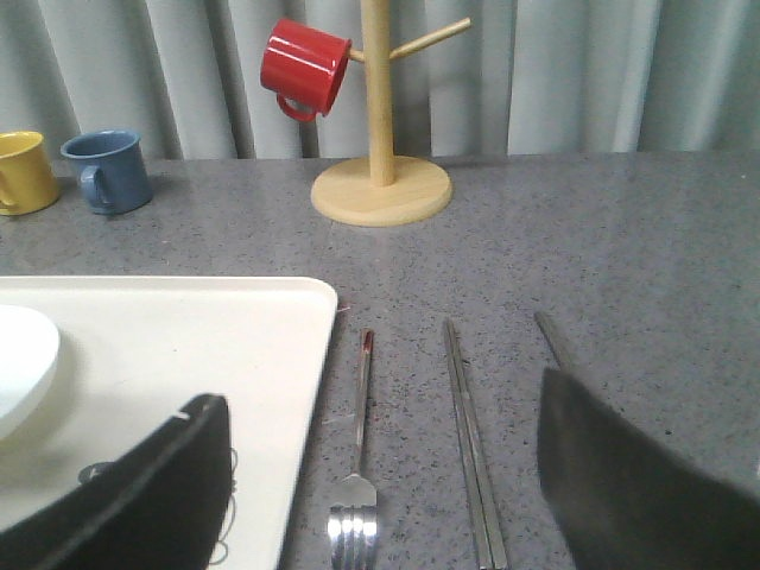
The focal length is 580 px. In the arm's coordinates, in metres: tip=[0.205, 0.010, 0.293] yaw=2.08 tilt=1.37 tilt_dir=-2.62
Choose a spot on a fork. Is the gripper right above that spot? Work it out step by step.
Fork: at (352, 521)
Going straight down, the gripper lands: below the picture
Offset right in the picture ≈ -0.033 m
Offset up in the picture ≈ 0.104 m
Picture right, in the arm's axes = (cos(yaw), sin(yaw)) = (cos(2.08), sin(2.08)) = (-0.487, 0.873)
Picture up, in the arm's axes = (-sin(yaw), cos(yaw)) = (-0.873, -0.487)
Move = offset right · picture right + offset up · picture up = -0.033 · (-0.487, 0.873) + 0.104 · (-0.873, -0.487) = (-0.075, -0.079) m
New position = tip + move = (0.205, 0.010) + (-0.075, -0.079) = (0.130, -0.069) m
Distance to move = √((-0.075)² + (-0.079)²) = 0.109 m
Lined up (within 0.02 m)? 0.109 ≥ 0.02, so no
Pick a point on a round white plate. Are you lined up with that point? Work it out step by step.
Round white plate: at (30, 339)
Going straight down, the gripper lands: below the picture
Offset right in the picture ≈ -0.264 m
Offset up in the picture ≈ 0.246 m
Picture right, in the arm's axes = (cos(yaw), sin(yaw)) = (cos(2.08), sin(2.08)) = (-0.487, 0.873)
Picture up, in the arm's axes = (-sin(yaw), cos(yaw)) = (-0.873, -0.487)
Move = offset right · picture right + offset up · picture up = -0.264 · (-0.487, 0.873) + 0.246 · (-0.873, -0.487) = (-0.086, -0.350) m
New position = tip + move = (0.205, 0.010) + (-0.086, -0.350) = (0.119, -0.340) m
Distance to move = √((-0.086)² + (-0.350)²) = 0.360 m
Lined up (within 0.02 m)? 0.360 ≥ 0.02, so no
